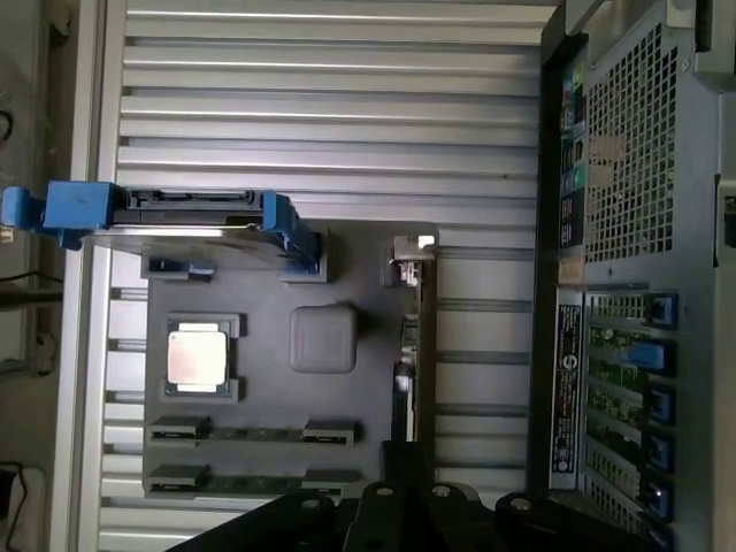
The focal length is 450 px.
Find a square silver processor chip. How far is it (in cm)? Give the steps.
Pixel: (198, 353)
Endpoints: (168, 357), (226, 359)
Apparent span = sqrt((226 - 168)^2 + (359 - 357)^2) = 58 px
Real span ≈ 4.2 cm
Depth = focal length * real span / apparent span = 450 * 4.2 / 58 = 32.6 cm
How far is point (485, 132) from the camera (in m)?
0.349
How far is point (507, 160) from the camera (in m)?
0.348
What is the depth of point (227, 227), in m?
0.191
